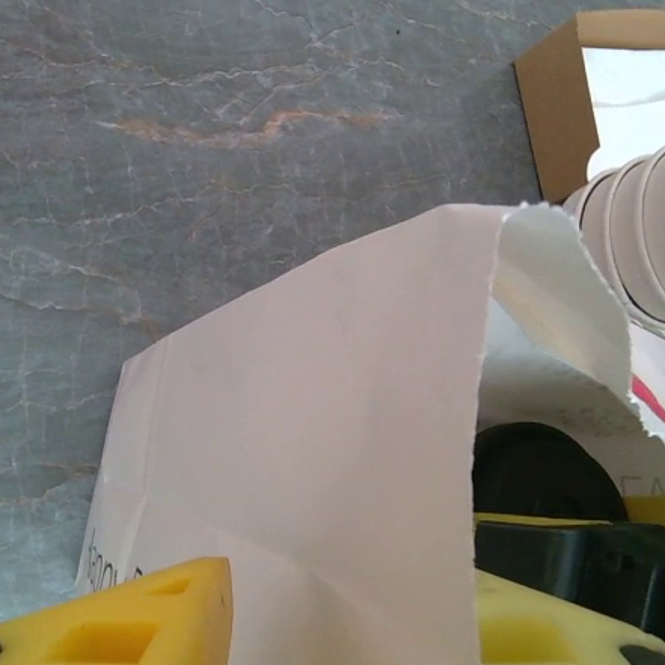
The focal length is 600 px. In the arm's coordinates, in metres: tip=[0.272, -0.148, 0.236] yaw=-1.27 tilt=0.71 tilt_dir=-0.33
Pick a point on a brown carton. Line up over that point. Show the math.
Brown carton: pixel (552, 83)
Where the gripper would land: (307, 582)
Gap right in the image ≈ 0.278 m
Gap up in the image ≈ 0.253 m
Image right, in the arm's axes = (cos(yaw), sin(yaw)) = (cos(-1.27), sin(-1.27)) = (0.296, -0.955)
Image up, in the arm's axes = (-sin(yaw), cos(yaw)) = (0.955, 0.296)
Move = gap right × image right + gap up × image up = 0.278 × (0.296, -0.955) + 0.253 × (0.955, 0.296) = (0.324, -0.191) m
Target = tip + move = (0.272, -0.148) + (0.324, -0.191) = (0.596, -0.339) m
Length of the move = √(0.324² + (-0.191)²) = 0.376 m
Already lined up (within 0.02 m)? 0.376 ≥ 0.02, so no
